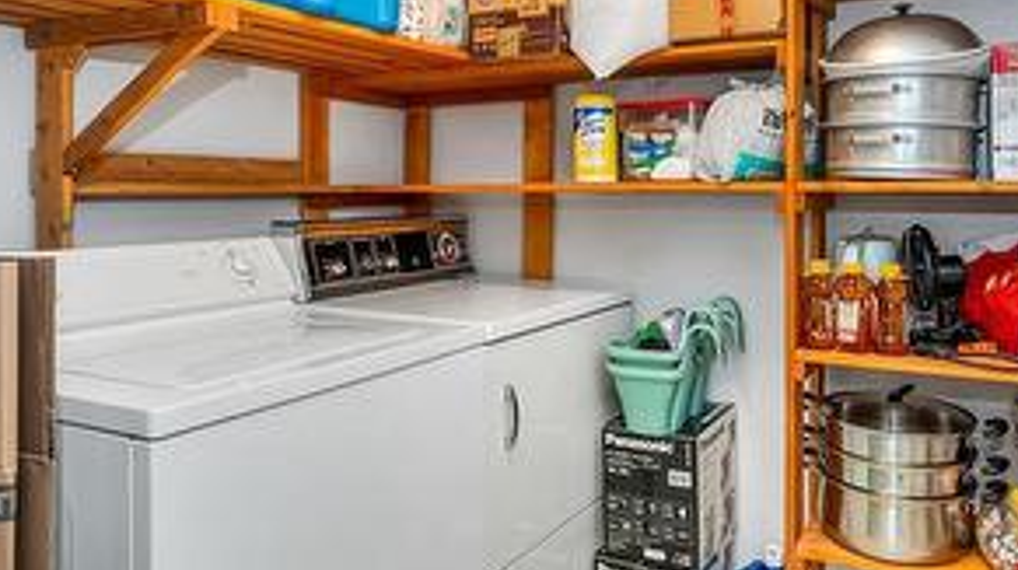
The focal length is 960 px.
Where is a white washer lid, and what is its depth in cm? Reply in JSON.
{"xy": [229, 365], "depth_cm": 142.5}
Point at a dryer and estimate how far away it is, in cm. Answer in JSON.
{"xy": [519, 435], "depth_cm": 186.5}
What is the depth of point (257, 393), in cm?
131.8
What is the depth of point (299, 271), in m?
2.002
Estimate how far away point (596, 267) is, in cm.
249.0
